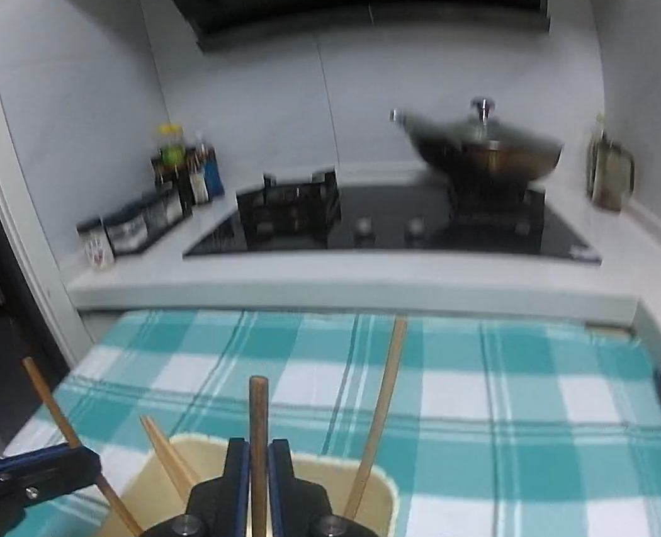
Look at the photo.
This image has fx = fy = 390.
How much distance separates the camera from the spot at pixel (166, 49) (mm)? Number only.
957

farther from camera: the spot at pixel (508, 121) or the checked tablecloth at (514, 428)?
spot at pixel (508, 121)

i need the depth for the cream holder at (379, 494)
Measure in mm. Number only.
185

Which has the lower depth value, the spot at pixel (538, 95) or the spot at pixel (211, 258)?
spot at pixel (211, 258)

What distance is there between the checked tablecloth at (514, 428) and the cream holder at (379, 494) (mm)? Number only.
240

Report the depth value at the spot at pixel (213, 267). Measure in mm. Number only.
634

